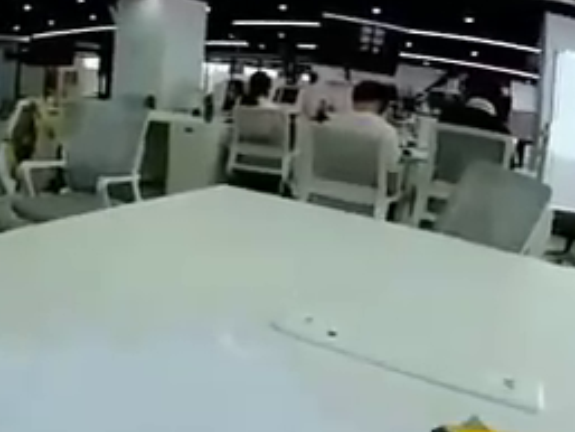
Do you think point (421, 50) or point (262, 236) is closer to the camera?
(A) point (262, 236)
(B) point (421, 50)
(A) point (262, 236)
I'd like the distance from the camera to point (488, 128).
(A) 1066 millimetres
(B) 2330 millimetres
(B) 2330 millimetres
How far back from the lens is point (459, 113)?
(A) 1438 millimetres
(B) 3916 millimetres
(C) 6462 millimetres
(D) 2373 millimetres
(D) 2373 millimetres
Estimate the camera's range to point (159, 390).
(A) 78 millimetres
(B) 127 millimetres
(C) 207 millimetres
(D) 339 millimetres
(D) 339 millimetres
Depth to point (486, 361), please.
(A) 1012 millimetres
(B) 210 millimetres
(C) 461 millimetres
(C) 461 millimetres
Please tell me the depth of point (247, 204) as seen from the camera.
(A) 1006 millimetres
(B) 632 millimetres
(A) 1006 millimetres
